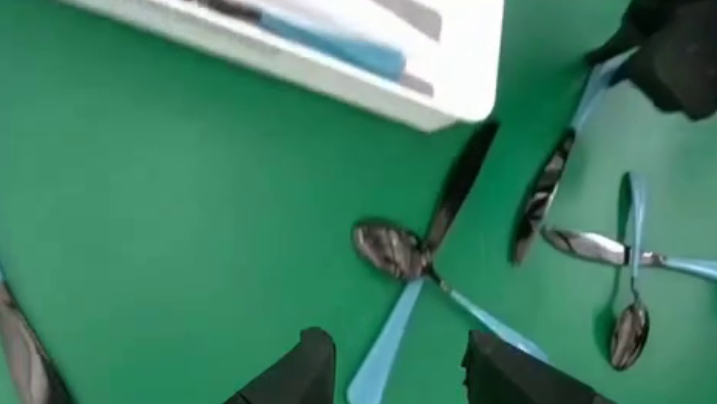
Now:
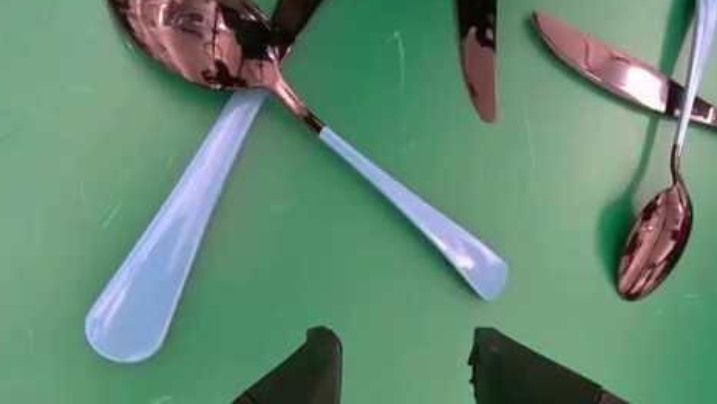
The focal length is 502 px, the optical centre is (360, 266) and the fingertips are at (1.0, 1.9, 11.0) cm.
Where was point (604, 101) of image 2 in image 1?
[588, 262]
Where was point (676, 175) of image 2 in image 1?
[635, 294]
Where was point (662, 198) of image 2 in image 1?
[629, 308]
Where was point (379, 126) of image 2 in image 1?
[475, 285]
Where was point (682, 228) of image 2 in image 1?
[644, 324]
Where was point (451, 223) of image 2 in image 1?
[513, 331]
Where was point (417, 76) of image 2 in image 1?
[490, 258]
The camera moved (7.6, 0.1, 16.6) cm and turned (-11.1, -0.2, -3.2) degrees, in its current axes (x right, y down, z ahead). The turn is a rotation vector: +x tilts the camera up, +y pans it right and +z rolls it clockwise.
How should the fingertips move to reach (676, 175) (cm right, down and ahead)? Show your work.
Match in image 1: (635, 294)
Lens distortion: small
With the camera's turn undone = (635, 294) rotated by (11.1, 0.2, 3.2) degrees = (639, 212)
Parallax in x = 639 - 676 = -37 px
Pixels from centre = 639 - 360 = 279 px
Depth = (focal length × move right - pixels from centre × move ahead) / parallax = (502 × 7.6 - 279 × 16.6) / (-37) = (3815.2 - 4631.4) / (-37) = -816.2 / (-37) = 22.1 cm
Right of the camera = (x - centre x) × depth / focal length = (676 - 360) × 22.1 / 502 = 13.9 cm
Down from the camera = (y - centre y) × depth / focal length = (175 - 266) × 22.1 / 502 = -4.0 cm
Offset = (right, down, depth) - fingertips = (13.9, -4.0, 22.1) - (1.0, 1.9, 11.0) = (12.9, -5.9, 11.1) cm
Between the fingers? no
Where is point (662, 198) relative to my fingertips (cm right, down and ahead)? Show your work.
Match in image 1: (629, 308)
Lens distortion: small
With the camera's turn undone = (629, 308) rotated by (11.1, 0.2, 3.2) degrees = (631, 226)
Parallax in x = 631 - 662 = -31 px
Pixels from centre = 631 - 360 = 271 px
Depth = (focal length × move right - pixels from centre × move ahead) / parallax = (502 × 7.6 - 271 × 16.6) / (-31) = (3815.2 - 4498.6) / (-31) = -683.4 / (-31) = 22.0 cm
Right of the camera = (x - centre x) × depth / focal length = (662 - 360) × 22.0 / 502 = 13.2 cm
Down from the camera = (y - centre y) × depth / focal length = (198 - 266) × 22.0 / 502 = -3.0 cm
Offset = (right, down, depth) - fingertips = (13.2, -3.0, 22.0) - (1.0, 1.9, 11.0) = (12.2, -4.9, 11.0) cm
Between the fingers? no
